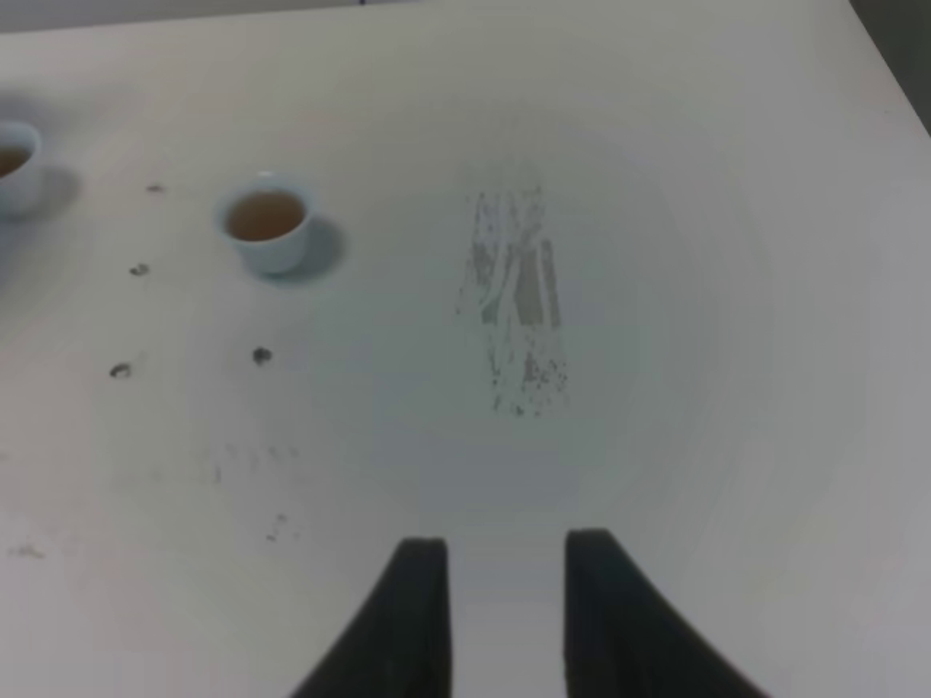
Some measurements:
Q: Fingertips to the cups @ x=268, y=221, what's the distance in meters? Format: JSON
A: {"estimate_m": 0.405}
